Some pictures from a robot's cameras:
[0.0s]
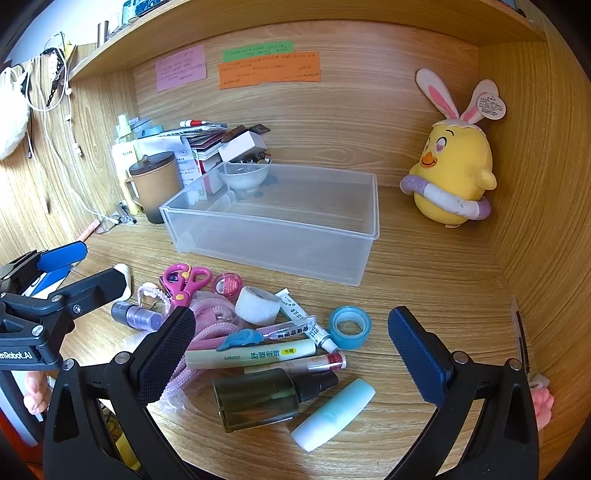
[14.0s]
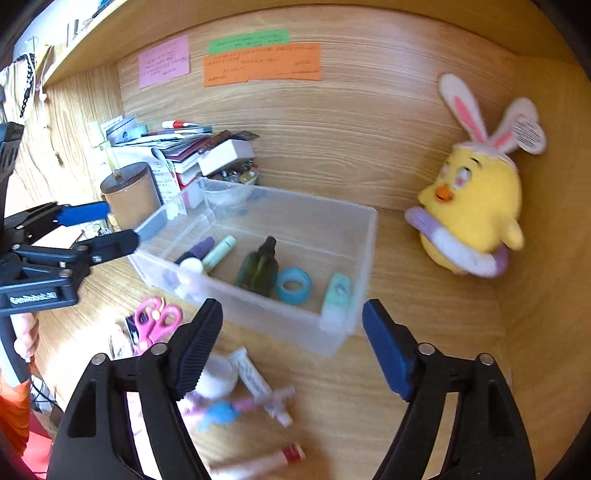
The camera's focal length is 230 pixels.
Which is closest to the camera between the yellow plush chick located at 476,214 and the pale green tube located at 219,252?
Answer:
The yellow plush chick sits closer.
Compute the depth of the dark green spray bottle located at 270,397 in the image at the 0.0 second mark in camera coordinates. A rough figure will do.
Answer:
It's roughly 120 mm from the lens.
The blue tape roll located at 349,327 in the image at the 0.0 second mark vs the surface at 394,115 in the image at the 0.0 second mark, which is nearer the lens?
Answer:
The closer one is the blue tape roll located at 349,327 in the image at the 0.0 second mark.
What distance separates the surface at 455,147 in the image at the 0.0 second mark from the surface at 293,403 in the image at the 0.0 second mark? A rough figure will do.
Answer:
About 355 mm apart.
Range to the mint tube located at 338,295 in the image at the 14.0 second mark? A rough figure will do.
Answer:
Looks like 239 mm.
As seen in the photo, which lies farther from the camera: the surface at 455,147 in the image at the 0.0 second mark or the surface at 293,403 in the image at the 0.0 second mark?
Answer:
That's the surface at 455,147 in the image at the 0.0 second mark.
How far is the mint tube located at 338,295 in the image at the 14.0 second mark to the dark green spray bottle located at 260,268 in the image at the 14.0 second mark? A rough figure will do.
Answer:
They're about 89 mm apart.
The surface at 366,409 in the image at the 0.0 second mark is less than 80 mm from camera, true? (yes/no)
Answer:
no
